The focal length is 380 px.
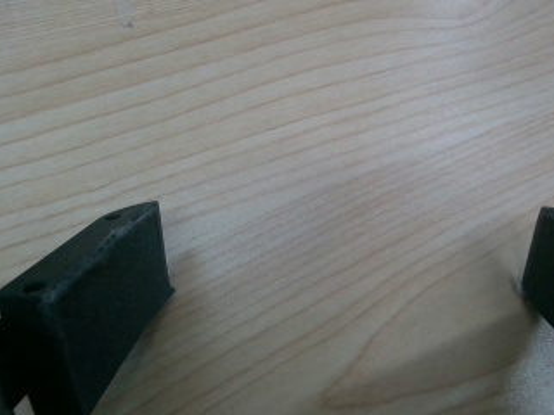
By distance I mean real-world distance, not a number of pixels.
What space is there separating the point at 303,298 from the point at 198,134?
6.0 centimetres

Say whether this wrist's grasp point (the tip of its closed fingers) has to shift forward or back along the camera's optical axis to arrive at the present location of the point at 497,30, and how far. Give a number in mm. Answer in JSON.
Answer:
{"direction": "forward", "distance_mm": 19}

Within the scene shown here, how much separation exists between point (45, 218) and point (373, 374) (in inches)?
3.78

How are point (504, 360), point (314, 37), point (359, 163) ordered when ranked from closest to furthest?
point (504, 360) < point (359, 163) < point (314, 37)

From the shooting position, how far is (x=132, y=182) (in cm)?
11.2

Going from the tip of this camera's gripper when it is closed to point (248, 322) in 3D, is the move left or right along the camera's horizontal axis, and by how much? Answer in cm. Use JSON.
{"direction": "left", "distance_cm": 2.7}

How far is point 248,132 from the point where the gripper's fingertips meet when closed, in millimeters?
42

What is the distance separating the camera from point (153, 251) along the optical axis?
82 mm

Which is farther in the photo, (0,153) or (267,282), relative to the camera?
(0,153)

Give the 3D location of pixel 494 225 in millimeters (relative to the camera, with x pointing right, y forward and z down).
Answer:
(60, 99, 5)

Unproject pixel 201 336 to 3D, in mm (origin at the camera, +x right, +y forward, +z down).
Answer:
(-18, 93, 31)

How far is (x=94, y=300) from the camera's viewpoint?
0.066m

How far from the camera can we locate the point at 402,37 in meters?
0.130

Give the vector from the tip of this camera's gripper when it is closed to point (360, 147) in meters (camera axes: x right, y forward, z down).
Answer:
(0.005, 0.001, -0.025)

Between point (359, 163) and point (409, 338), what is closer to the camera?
point (409, 338)

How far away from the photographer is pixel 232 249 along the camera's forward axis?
10.1 centimetres

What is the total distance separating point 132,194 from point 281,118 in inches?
1.95

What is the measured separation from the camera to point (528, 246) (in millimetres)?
96

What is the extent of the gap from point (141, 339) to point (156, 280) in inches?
0.73

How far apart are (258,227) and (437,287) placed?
0.050 m

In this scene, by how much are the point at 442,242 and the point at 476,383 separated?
0.114ft

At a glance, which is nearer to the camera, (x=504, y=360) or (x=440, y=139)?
(x=504, y=360)

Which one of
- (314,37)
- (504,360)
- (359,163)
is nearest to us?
(504,360)

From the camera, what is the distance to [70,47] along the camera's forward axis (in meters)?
0.136

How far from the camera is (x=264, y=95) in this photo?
122 mm

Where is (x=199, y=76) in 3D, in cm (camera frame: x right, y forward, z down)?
(-2.5, 12.7, -4.4)

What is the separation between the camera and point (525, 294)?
93 millimetres
